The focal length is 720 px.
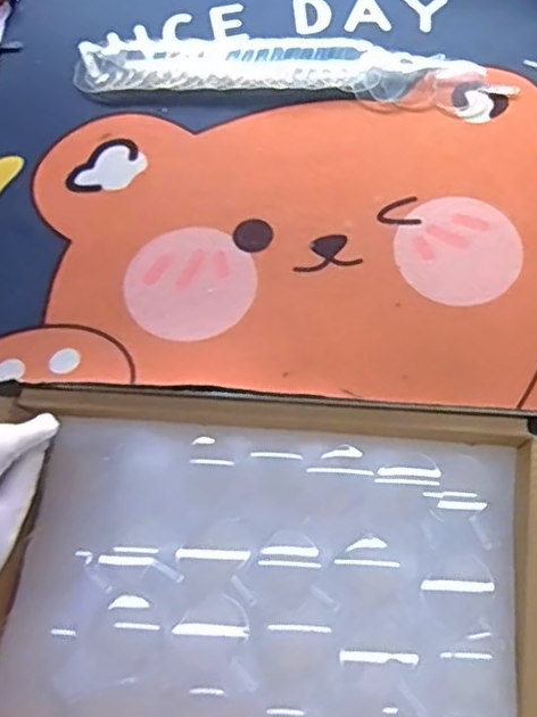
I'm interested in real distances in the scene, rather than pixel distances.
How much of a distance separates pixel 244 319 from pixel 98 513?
0.622 ft

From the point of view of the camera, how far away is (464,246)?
53.0 centimetres

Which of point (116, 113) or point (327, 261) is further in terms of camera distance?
point (116, 113)

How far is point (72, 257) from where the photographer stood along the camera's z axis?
0.57 meters

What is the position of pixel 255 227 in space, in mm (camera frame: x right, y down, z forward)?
(-8, -105, 560)

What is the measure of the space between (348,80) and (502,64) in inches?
5.42

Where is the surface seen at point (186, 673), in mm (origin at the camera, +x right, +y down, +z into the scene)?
(-53, 218, 554)

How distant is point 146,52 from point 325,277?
268 mm

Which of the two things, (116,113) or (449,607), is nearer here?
(449,607)

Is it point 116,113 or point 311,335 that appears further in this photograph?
point 116,113

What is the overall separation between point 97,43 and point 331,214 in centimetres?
27.3

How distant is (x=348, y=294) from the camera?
1.753 feet

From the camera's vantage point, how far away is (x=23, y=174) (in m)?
0.60

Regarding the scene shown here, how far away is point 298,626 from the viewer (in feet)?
1.80

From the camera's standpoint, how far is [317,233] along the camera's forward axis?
55.1 cm

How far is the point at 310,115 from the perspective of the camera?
1.906ft

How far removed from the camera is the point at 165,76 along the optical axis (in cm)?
60.2

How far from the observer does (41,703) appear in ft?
1.83

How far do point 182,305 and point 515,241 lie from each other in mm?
259

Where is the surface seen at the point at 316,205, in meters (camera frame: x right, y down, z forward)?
(0.039, -0.122, 0.555)

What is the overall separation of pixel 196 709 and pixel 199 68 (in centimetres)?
49.2
